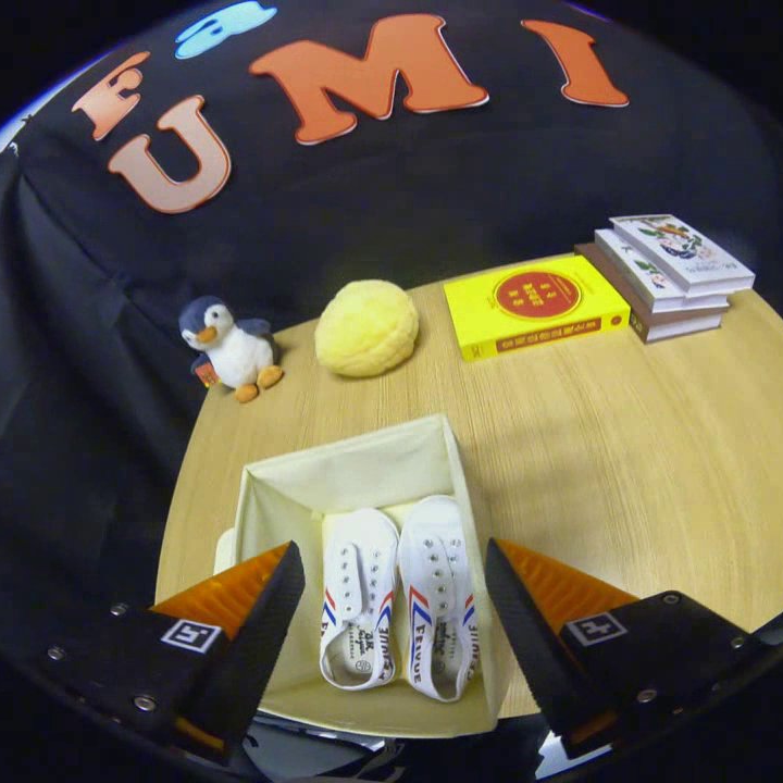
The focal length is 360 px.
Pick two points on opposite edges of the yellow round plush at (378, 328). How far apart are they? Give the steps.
Physical size ≈ 14.3 cm
Edges: (317, 328), (418, 328)
Size in pixels = 418 - 317 = 101 px
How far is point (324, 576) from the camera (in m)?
0.306
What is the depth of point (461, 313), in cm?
49.8
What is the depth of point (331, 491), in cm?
31.9
